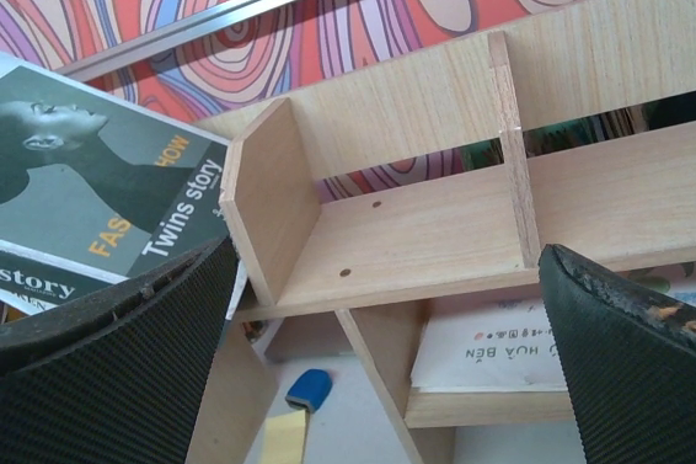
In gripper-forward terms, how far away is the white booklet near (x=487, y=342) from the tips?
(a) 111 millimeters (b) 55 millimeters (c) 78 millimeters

(c)

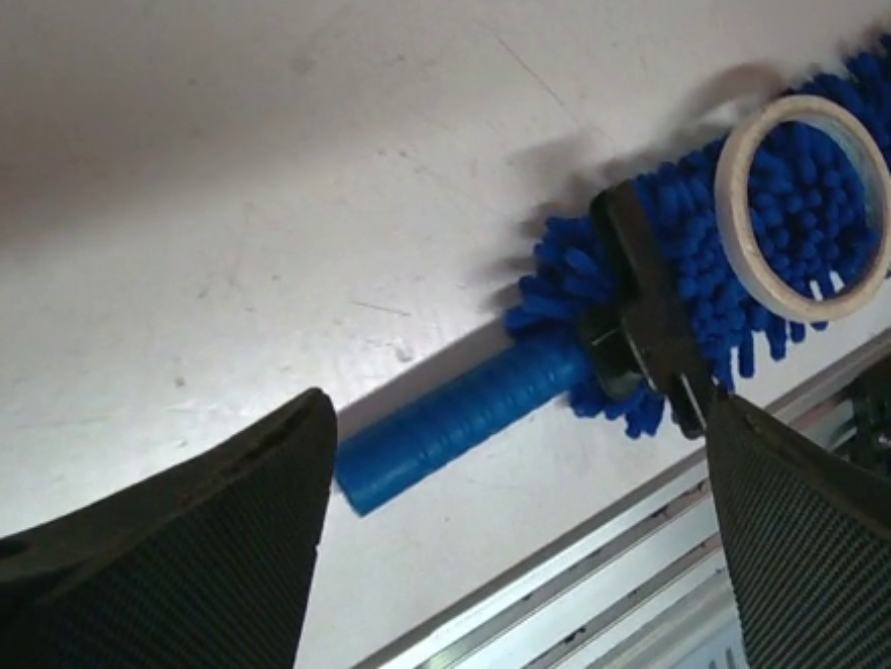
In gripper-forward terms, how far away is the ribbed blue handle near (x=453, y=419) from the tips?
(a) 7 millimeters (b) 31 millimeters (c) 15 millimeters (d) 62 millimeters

(d)

